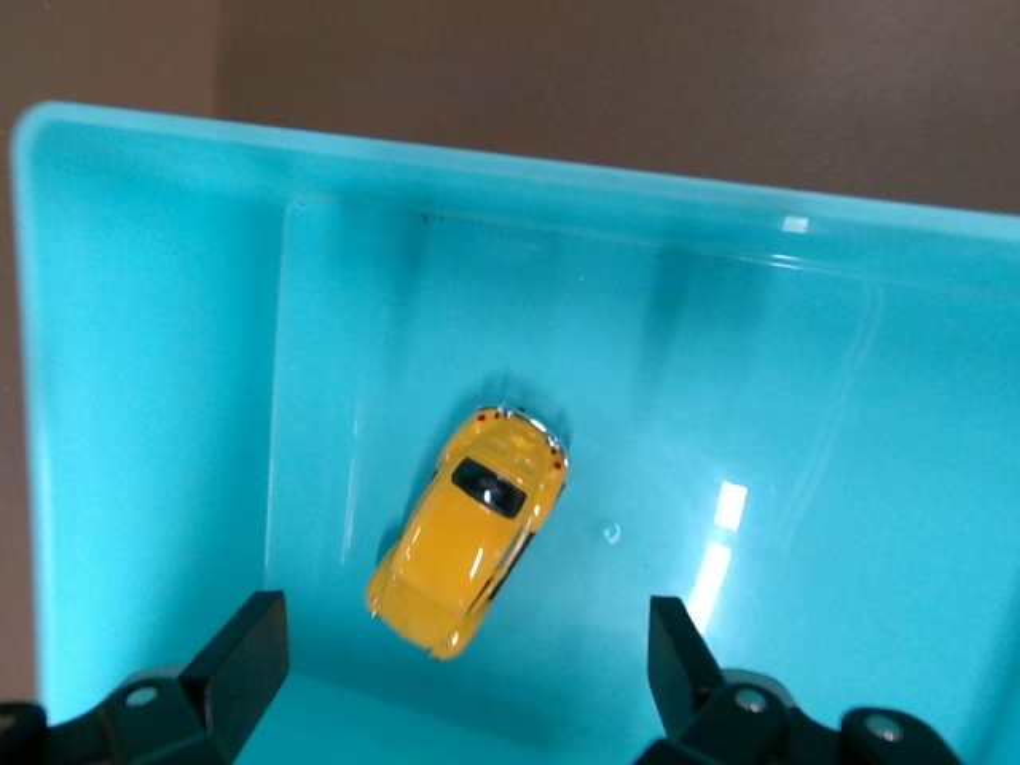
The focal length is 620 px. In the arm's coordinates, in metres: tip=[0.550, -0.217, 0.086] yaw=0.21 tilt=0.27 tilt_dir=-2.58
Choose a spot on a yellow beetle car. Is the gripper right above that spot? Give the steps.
Yellow beetle car: pixel (474, 531)
Going straight down, the gripper lands at: (518, 527)
Offset right in the image ≈ -0.015 m
Offset up in the image ≈ -0.002 m
Image right, in the arm's axes = (cos(yaw), sin(yaw)) = (cos(0.21), sin(0.21)) = (0.978, 0.208)
Image up, in the arm's axes = (-sin(yaw), cos(yaw)) = (-0.208, 0.978)
Move = offset right * image right + offset up * image up = -0.015 * (0.978, 0.208) + (-0.002) * (-0.208, 0.978) = (-0.014, -0.005) m
Goal = tip + move = (0.550, -0.217) + (-0.014, -0.005) = (0.536, -0.222) m
Length of the move = sqrt((-0.014)^2 + (-0.005)^2) = 0.015 m
Lined up (within 0.02 m)? 0.015 < 0.02, so yes
